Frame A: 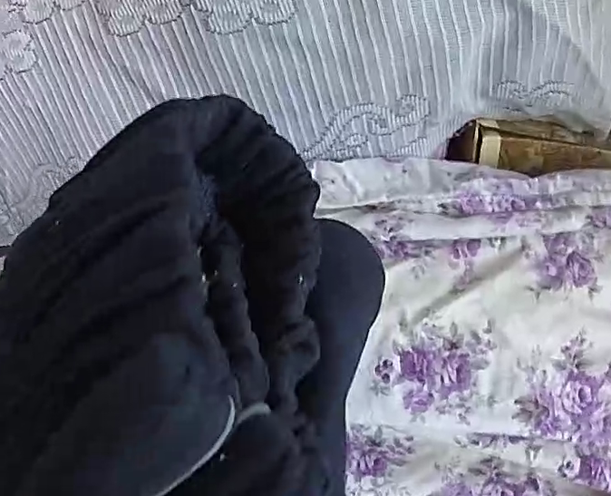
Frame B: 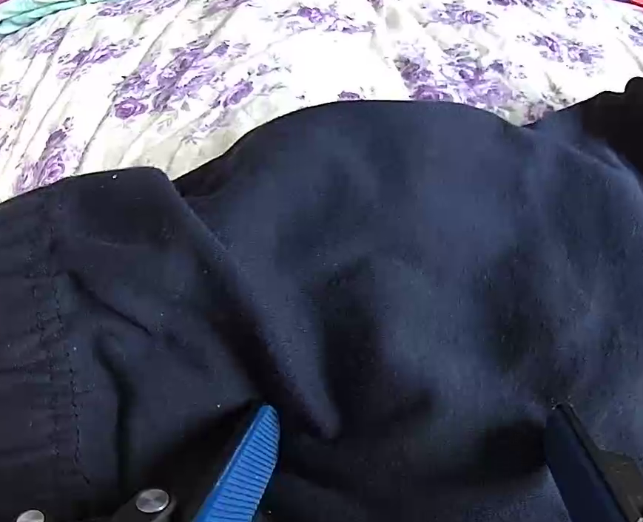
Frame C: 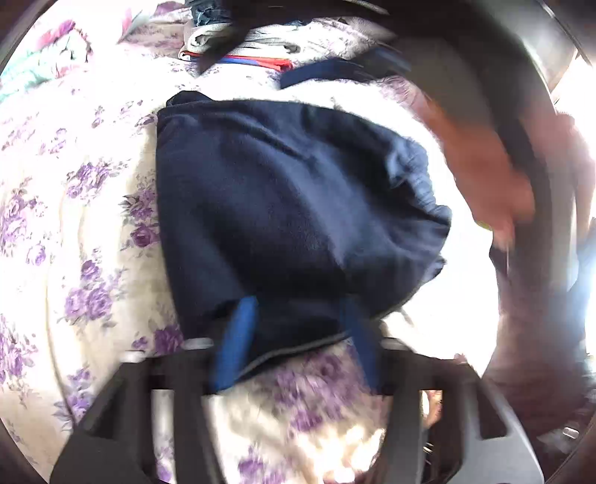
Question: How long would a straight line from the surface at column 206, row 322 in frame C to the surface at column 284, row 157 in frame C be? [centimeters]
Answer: Roughly 11.3 cm.

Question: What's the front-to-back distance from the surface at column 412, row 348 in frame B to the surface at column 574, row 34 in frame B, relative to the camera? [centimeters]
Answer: Roughly 15.5 cm.

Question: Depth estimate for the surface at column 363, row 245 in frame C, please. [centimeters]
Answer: Roughly 13.7 cm.

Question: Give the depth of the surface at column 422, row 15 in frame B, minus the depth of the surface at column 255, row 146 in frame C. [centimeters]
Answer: 12.2 cm.

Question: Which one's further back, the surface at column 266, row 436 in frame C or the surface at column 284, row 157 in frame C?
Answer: The surface at column 284, row 157 in frame C.

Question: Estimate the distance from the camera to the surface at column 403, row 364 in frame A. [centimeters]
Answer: Roughly 29.9 cm.

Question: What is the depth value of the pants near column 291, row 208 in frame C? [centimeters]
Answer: Roughly 12.7 cm.

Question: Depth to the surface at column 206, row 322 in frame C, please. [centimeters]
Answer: Roughly 10.0 cm.

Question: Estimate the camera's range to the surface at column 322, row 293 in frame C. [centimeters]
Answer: Roughly 12.8 cm.

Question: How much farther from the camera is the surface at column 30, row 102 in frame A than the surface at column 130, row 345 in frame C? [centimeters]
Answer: 25.0 cm.

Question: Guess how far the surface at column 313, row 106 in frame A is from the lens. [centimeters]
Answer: Roughly 31.7 cm.

